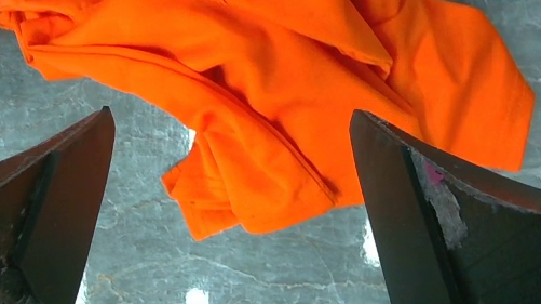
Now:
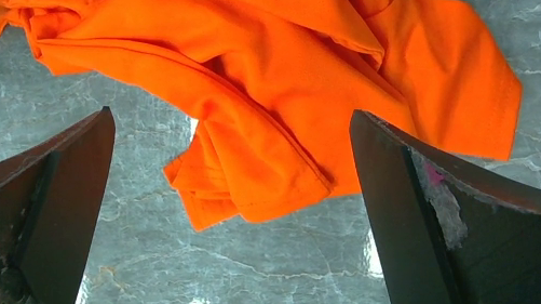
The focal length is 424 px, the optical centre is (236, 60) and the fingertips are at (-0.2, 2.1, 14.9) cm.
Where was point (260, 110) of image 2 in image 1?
[262, 121]
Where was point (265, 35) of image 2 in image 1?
[267, 44]
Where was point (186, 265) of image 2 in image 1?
[185, 274]
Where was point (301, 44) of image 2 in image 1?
[305, 54]
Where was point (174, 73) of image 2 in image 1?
[172, 82]
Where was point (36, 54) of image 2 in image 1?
[27, 59]
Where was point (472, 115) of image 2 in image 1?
[482, 125]
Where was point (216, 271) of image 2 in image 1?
[216, 279]
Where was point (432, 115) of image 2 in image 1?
[441, 126]
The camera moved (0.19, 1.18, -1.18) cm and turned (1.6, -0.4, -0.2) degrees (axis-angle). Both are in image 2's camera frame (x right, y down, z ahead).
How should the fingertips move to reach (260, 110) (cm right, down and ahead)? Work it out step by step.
Match in image 1: (262, 121)
Lens distortion: small
Without the rotation = (262, 121) rotated by (-1.6, 0.4, 0.2) degrees = (265, 133)
Shift in y = 133 - 110 = 23 px
Pixels from centre = 133 - 60 = 73 px
Depth = (focal length * move down - pixels from centre * move ahead) / shift = (424 * 1.18 - 73 * (-1.18)) / 23 = (500.32 - (-86.14)) / 23 = 586.46 / 23 = 25.5 cm
Right of the camera = (x - centre x) * depth / focal length = (260 - 236) * 25.5 / 424 = 1.4 cm
Down from the camera = (y - centre y) * depth / focal length = (110 - 60) * 25.5 / 424 = 3.0 cm
Offset = (right, down, depth) - fingertips = (1.4, 3.0, 25.5) - (-0.2, 2.1, 14.9) = (1.6, 0.9, 10.6) cm
Would closing now pinch that exact spot? no
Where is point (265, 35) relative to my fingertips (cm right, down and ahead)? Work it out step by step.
Match in image 1: (267, 44)
Lens distortion: small
Without the rotation = (267, 44) rotated by (-1.6, 0.4, 0.2) degrees = (270, 56)
Shift in y = 56 - 35 = 21 px
Pixels from centre = 56 - 60 = -4 px
Depth = (focal length * move down - pixels from centre * move ahead) / shift = (424 * 1.18 - (-4) * (-1.18)) / 21 = (500.32 - 4.72) / 21 = 495.6 / 21 = 23.6 cm
Right of the camera = (x - centre x) * depth / focal length = (265 - 236) * 23.6 / 424 = 1.6 cm
Down from the camera = (y - centre y) * depth / focal length = (35 - 60) * 23.6 / 424 = -1.4 cm
Offset = (right, down, depth) - fingertips = (1.6, -1.4, 23.6) - (-0.2, 2.1, 14.9) = (1.8, -3.5, 8.7) cm
Would closing now pinch that exact spot? no
